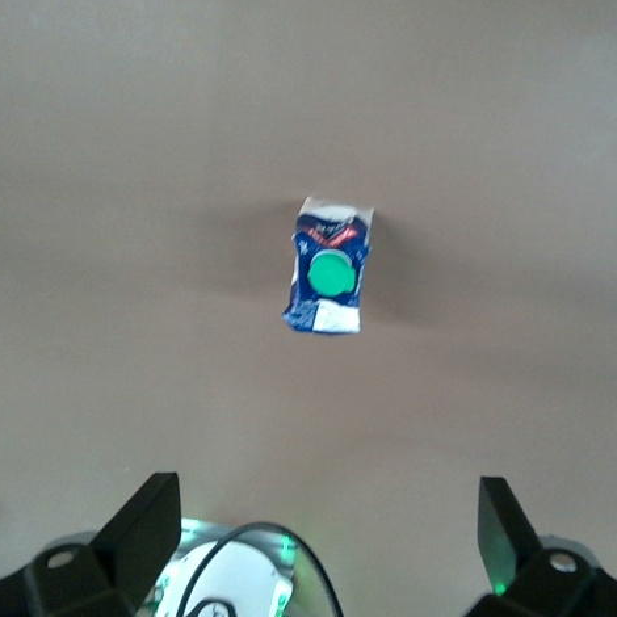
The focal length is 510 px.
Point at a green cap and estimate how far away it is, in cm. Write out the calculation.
Location: (331, 276)
Edges: (307, 274), (355, 274)
Size in the image = 355 - 307 = 48 px
Physical size ≈ 3.6 cm
Distance = focal length * physical size / size in the image = 510 * 3.6 / 48 = 38.2 cm
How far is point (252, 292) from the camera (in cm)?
58.9
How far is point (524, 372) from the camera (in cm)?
62.7
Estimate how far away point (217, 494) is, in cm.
68.8
